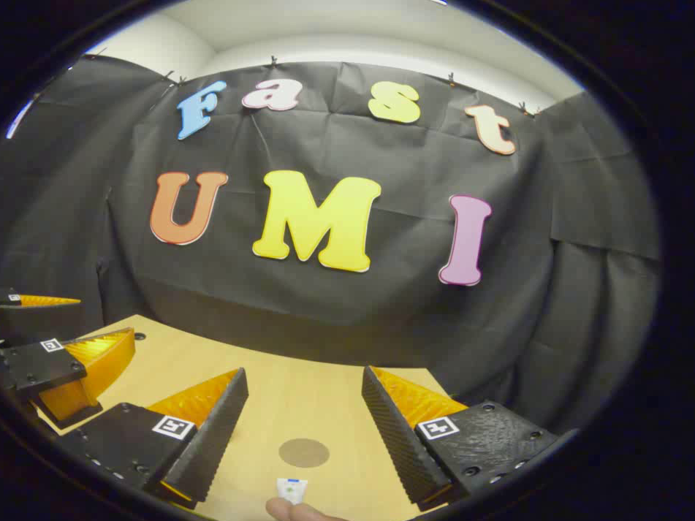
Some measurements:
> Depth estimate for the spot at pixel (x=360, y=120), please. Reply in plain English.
Roughly 694 millimetres.
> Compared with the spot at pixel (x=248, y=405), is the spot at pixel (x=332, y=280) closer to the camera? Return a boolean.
False
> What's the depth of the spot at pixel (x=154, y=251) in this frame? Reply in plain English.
661 millimetres.
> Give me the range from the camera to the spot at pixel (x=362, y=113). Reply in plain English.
Depth: 691 millimetres.
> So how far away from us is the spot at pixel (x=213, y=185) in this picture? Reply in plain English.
686 millimetres.
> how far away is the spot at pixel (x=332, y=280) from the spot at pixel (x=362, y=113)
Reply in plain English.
675 millimetres or so.
